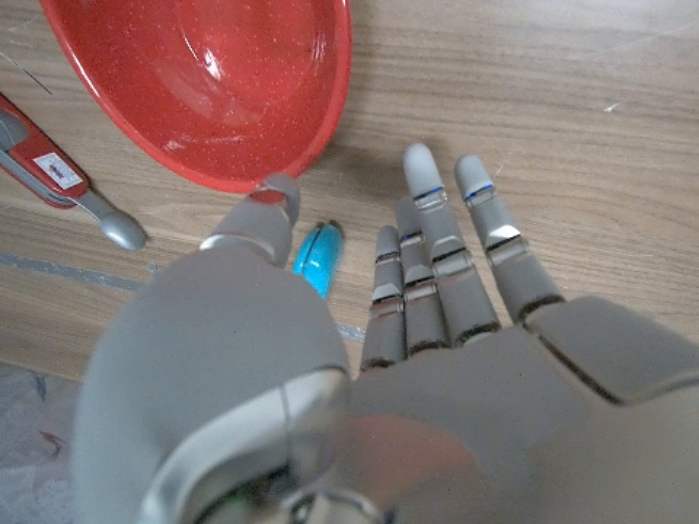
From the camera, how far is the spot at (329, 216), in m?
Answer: Roughly 0.270 metres.
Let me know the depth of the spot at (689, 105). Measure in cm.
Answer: I'd estimate 16.7 centimetres.
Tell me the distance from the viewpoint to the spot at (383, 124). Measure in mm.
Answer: Maybe 219 millimetres.
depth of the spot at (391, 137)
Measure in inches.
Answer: The depth is 8.8 inches.
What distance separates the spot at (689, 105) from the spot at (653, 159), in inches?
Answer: They're about 1.1 inches apart.
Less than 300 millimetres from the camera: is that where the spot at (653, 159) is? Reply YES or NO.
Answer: YES
